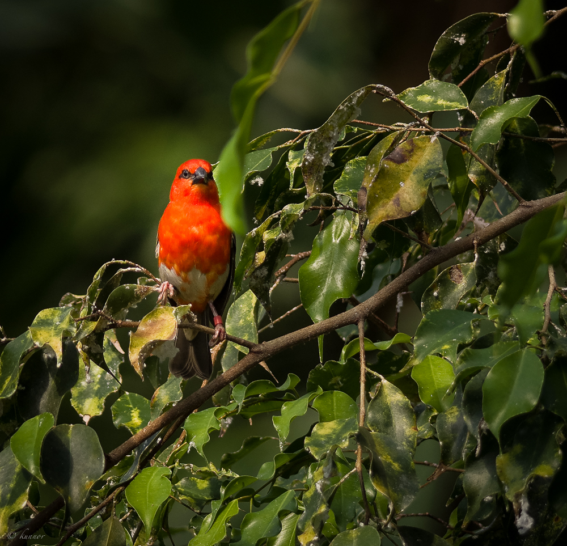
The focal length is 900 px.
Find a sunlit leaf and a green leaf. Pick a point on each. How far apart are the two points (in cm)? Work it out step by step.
Sunlit leaf: pixel (402, 181), depth ≈ 52.2 cm
Green leaf: pixel (391, 444), depth ≈ 48.9 cm
Offset across the image ≈ 14.7 cm
Depth offset = 52.2 - 48.9 = 3.3 cm
Straight-line distance = √(offset across the image² + depth offset²) = √(14.7² + 3.3²) = 15.1 cm
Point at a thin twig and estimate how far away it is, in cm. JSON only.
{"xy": [360, 420], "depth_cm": 49.9}
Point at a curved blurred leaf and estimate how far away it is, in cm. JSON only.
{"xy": [328, 139], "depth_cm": 53.8}
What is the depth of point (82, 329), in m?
0.57
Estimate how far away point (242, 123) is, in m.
0.33
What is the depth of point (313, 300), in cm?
57.4
